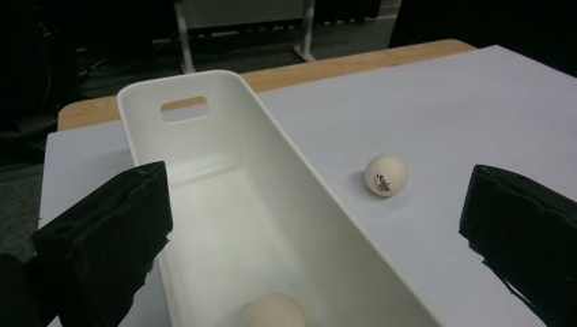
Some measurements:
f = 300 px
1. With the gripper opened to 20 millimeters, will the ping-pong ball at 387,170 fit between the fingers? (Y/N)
N
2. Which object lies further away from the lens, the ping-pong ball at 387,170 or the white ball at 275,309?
The ping-pong ball
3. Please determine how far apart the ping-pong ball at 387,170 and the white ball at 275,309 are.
157 millimeters
